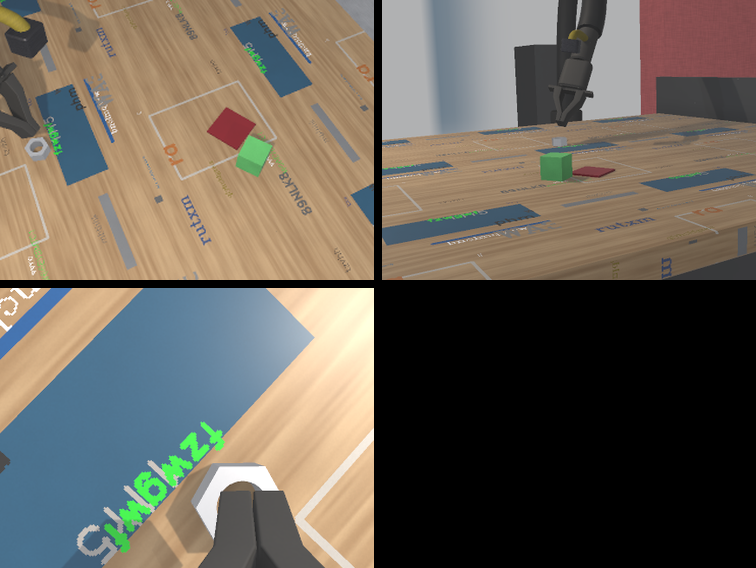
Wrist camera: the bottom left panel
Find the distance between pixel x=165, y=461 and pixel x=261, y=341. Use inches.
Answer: Roughly 2 inches.
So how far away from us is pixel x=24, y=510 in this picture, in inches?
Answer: Roughly 6 inches.
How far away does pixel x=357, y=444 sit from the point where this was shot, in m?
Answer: Roughly 0.17 metres.
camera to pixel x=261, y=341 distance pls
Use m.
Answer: Roughly 0.17 metres.
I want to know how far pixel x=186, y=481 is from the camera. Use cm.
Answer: Roughly 17 centimetres.
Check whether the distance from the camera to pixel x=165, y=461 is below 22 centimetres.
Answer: Yep.
